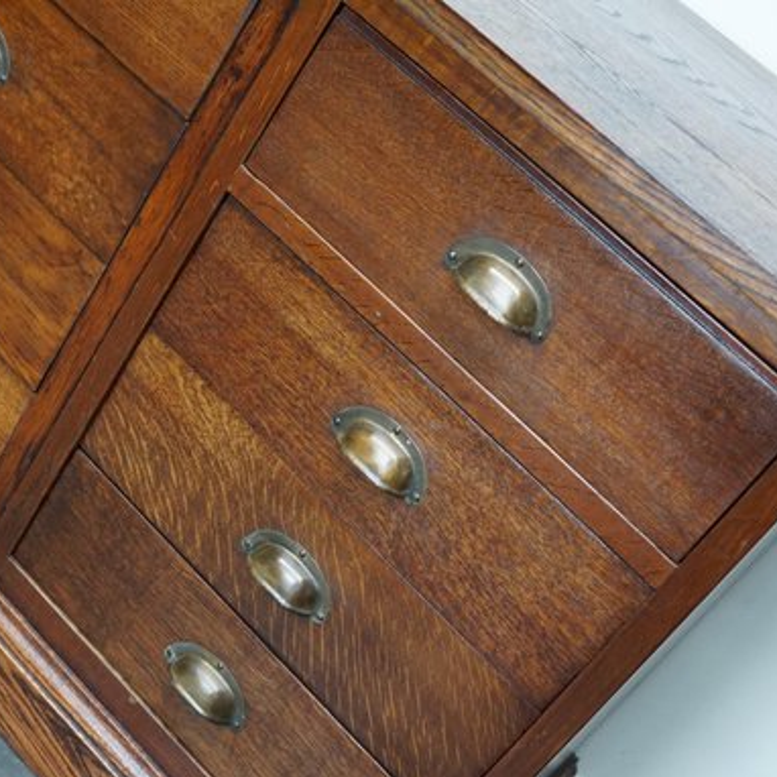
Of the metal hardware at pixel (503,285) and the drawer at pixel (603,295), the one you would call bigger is the drawer.
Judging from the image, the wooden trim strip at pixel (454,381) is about 0.42 m long.
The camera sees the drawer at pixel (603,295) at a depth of 1.80 m.
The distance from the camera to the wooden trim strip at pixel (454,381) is 1.88 m.
